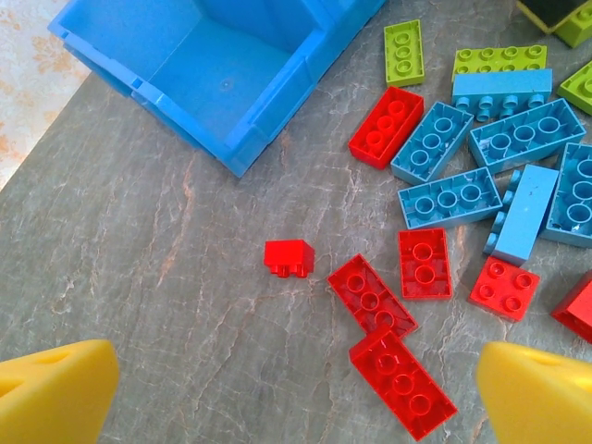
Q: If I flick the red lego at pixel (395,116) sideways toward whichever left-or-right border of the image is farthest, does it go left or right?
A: left
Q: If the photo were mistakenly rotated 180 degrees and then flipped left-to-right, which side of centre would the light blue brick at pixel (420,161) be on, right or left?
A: right
